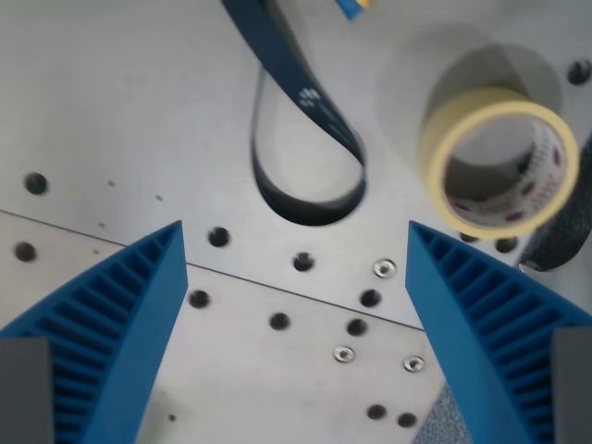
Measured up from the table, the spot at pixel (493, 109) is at 51 mm.
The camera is 403 mm above the table.
